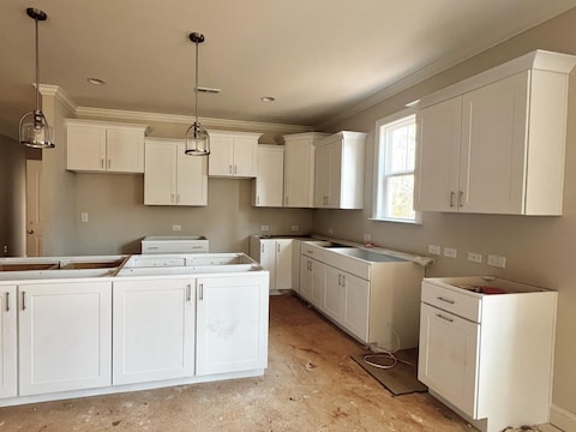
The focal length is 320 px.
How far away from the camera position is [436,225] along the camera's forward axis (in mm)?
3138

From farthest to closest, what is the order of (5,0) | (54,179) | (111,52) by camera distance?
(54,179)
(111,52)
(5,0)

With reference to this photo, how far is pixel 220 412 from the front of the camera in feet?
6.82

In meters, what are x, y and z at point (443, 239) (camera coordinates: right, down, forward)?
(1.37, 0.21, 3.06)

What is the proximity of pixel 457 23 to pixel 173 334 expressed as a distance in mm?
3012

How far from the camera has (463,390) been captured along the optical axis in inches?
84.6

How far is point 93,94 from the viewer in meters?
3.64

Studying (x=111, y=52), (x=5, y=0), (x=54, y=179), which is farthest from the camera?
(x=54, y=179)

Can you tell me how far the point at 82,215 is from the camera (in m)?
4.30

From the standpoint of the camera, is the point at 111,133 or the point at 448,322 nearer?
the point at 448,322

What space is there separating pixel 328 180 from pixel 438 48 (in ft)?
6.50

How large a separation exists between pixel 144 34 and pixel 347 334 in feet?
11.2

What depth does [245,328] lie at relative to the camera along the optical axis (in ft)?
7.93

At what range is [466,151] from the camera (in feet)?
8.10

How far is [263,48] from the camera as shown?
271 centimetres

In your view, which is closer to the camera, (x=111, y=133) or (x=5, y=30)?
(x=5, y=30)

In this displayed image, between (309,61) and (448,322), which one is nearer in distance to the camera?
(448,322)

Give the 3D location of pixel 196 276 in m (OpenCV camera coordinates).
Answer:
(-0.68, 0.45, 2.28)

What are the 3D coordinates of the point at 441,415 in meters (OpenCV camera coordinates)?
(1.00, 1.33, 2.26)

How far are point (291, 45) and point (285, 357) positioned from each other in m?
2.71

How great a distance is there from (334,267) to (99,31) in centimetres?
310

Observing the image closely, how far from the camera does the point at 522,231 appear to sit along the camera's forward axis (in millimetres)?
2436
